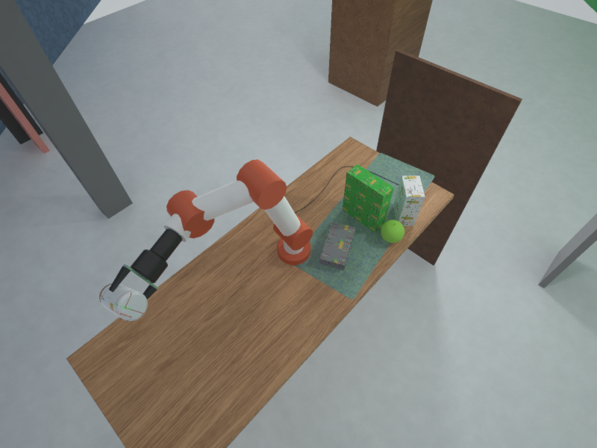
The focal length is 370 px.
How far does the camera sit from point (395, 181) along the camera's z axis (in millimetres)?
1549

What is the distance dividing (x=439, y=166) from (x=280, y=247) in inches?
39.14

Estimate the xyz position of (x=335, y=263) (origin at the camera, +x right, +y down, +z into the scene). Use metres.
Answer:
(0.128, 0.135, 1.279)

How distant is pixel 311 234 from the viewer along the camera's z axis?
1.242 metres

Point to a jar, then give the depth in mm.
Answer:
[124, 302], 842 mm

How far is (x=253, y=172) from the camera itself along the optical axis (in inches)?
37.30

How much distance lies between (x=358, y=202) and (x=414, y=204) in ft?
0.641

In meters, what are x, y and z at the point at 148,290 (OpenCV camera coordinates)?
(-0.385, 0.171, 0.949)

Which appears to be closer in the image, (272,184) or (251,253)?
(272,184)

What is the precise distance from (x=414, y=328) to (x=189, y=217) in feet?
5.250

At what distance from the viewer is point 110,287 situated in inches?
35.31

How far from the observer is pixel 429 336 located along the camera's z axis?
2077mm

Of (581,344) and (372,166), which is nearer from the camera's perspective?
(372,166)

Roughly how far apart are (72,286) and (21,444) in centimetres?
85.7

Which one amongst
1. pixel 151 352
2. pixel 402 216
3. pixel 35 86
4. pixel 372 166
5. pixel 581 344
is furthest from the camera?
pixel 581 344

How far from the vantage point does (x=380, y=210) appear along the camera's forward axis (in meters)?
1.294

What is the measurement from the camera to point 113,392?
42.30 inches

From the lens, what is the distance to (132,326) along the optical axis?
3.914 ft

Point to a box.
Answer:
(408,200)
